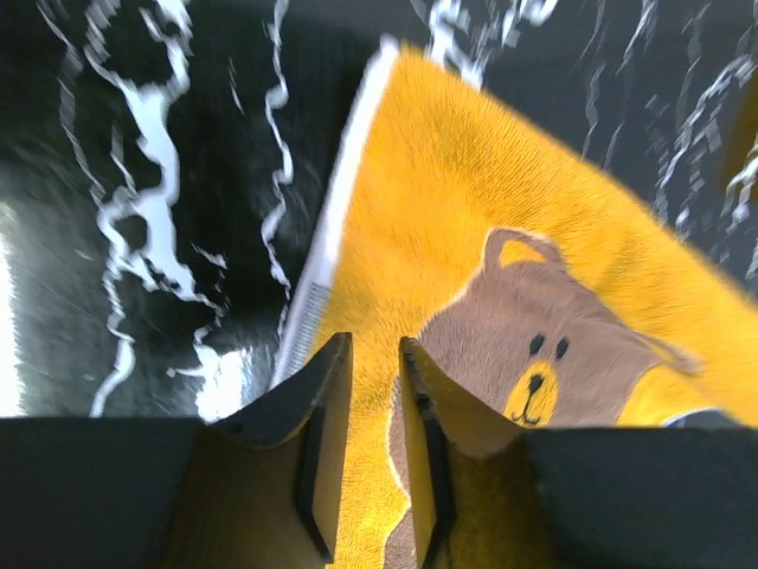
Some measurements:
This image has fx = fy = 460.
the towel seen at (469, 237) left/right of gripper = right
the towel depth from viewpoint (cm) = 18.4
